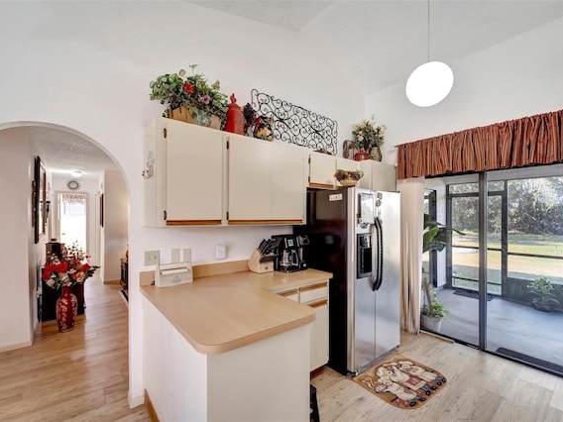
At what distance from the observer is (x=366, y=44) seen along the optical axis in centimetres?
314

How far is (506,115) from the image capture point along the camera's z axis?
2781 mm

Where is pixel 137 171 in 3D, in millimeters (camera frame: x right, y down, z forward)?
(-1138, -309, 2042)

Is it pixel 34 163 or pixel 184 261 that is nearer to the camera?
pixel 184 261

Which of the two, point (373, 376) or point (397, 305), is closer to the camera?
point (373, 376)

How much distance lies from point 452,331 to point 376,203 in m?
1.99

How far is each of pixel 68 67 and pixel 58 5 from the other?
16.5 inches

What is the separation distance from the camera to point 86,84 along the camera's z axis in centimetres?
184

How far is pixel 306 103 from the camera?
3242 millimetres

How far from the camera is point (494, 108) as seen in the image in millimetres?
2860

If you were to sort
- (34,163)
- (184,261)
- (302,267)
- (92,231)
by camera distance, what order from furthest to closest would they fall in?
(92,231)
(34,163)
(302,267)
(184,261)

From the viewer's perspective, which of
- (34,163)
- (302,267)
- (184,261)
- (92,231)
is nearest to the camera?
(184,261)

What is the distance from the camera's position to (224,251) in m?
2.48

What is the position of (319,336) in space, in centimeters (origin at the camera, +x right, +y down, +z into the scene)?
(33, 112, 240)

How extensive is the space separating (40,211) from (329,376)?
433cm

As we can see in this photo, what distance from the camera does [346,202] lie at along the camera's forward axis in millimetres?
2459

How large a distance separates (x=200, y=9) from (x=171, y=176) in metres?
1.69

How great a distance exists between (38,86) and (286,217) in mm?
2065

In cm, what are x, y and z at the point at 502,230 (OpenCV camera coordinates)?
(234, 21, 297)

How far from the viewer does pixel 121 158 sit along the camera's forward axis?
198cm

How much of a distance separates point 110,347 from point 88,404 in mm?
976

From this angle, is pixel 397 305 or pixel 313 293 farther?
pixel 397 305

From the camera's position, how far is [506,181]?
292cm
